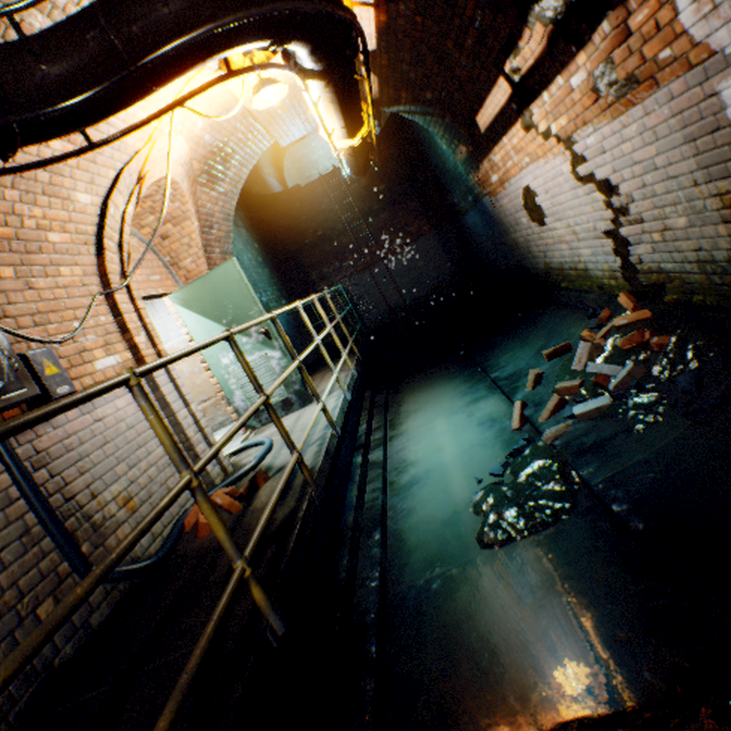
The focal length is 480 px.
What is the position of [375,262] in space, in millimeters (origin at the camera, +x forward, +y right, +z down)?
(12668, 289, -2811)

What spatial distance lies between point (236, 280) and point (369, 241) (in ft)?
23.4

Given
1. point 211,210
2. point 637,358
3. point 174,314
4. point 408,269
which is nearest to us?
point 637,358

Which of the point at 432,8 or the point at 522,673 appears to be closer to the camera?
the point at 522,673

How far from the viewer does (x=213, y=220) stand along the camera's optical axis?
287 inches

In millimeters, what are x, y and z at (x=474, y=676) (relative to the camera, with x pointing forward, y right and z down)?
(2639, 578, 1624)

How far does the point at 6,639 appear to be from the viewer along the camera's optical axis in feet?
8.42

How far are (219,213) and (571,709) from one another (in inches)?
289

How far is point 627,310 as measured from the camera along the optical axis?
450cm

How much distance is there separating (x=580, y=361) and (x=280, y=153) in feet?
66.5

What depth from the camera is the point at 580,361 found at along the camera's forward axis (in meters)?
4.88

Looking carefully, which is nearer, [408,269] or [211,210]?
[211,210]

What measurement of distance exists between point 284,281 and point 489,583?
10.1 meters

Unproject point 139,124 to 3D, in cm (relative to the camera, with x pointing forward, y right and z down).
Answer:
(279, -135, -145)

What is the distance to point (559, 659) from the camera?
8.11ft

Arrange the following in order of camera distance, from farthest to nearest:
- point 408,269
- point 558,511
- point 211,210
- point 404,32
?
1. point 408,269
2. point 211,210
3. point 404,32
4. point 558,511

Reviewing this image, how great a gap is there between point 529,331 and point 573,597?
4.86m

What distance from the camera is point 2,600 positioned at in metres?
2.62

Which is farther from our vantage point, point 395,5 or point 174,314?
point 174,314

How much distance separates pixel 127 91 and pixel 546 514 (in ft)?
12.2

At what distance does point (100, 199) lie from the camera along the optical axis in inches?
176

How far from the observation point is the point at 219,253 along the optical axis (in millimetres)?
7663

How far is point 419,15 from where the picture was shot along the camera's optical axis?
14.6 feet
